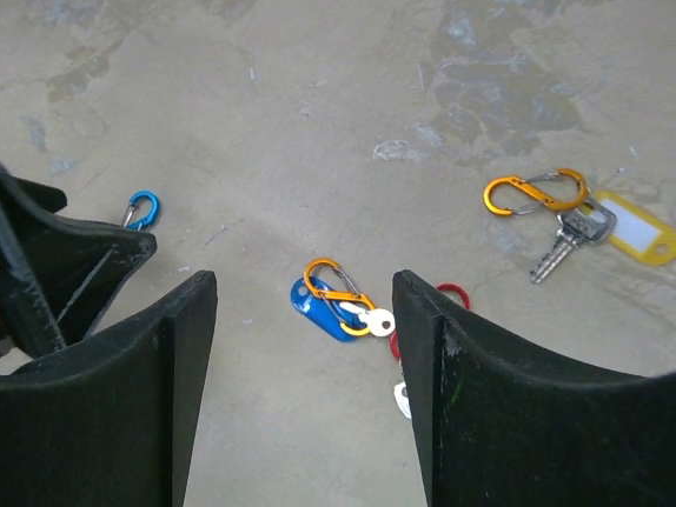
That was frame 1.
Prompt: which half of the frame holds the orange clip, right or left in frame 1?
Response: Right.

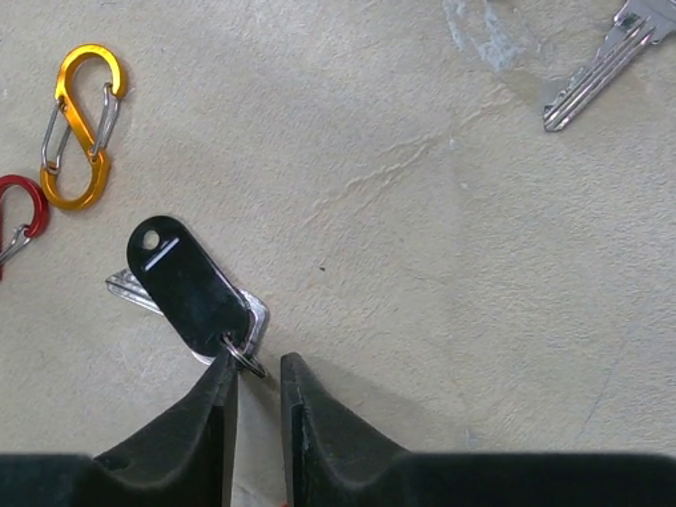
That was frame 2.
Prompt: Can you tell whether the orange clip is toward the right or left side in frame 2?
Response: Left.

